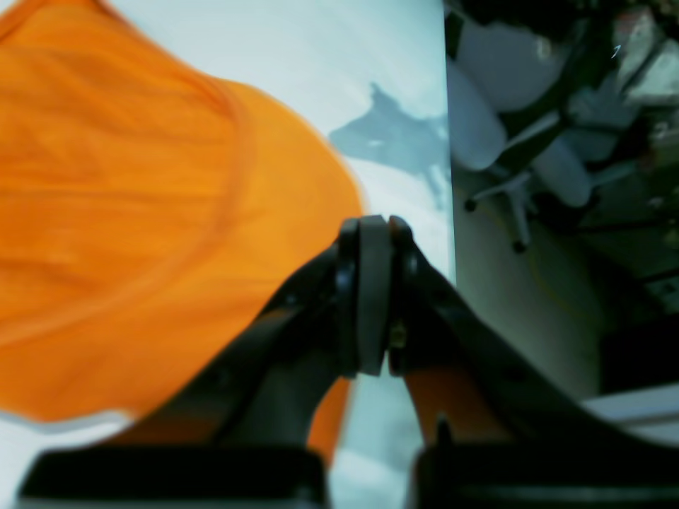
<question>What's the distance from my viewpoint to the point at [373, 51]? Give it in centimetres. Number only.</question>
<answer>44.3</answer>
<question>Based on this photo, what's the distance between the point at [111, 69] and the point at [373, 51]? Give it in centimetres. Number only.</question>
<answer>29.6</answer>
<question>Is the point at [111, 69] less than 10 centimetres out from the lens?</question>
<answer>No</answer>
